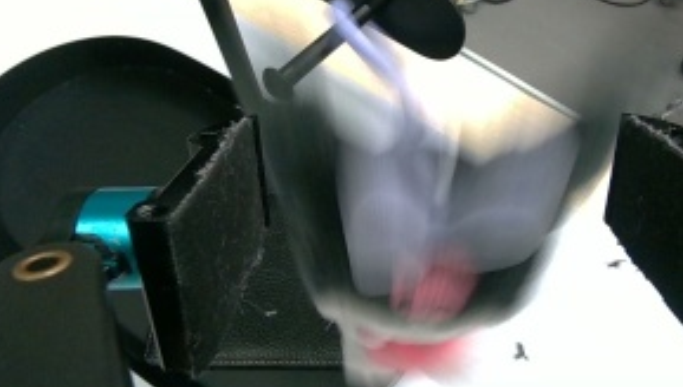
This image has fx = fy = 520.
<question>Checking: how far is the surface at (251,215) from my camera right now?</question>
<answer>Approx. 4.3 inches.</answer>
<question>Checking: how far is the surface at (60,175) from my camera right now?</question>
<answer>Approx. 13.0 inches.</answer>
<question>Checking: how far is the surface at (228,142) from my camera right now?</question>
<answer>Approx. 3.8 inches.</answer>
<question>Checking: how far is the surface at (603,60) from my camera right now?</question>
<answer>Approx. 45.0 inches.</answer>
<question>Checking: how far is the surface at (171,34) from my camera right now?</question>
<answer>Approx. 15.0 inches.</answer>
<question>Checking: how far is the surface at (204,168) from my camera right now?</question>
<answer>Approx. 3.5 inches.</answer>
